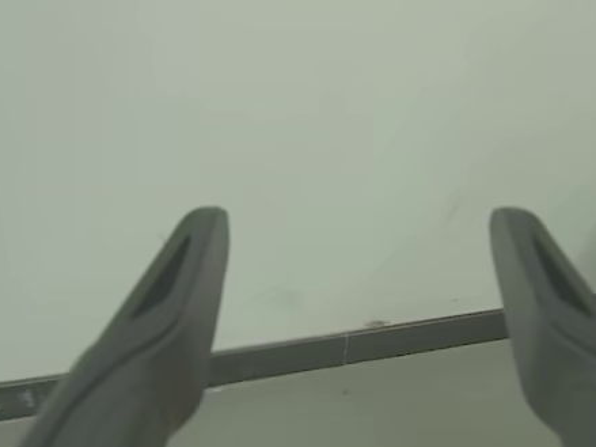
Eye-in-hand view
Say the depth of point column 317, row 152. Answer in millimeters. About 547 mm from the camera.
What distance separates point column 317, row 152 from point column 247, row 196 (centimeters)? That's roughly 6.9 cm.
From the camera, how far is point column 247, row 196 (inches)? Depth: 22.2 in.
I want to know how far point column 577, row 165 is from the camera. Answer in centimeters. Roughly 60.5 cm.
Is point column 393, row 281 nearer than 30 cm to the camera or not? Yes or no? No
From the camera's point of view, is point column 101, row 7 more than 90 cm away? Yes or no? No
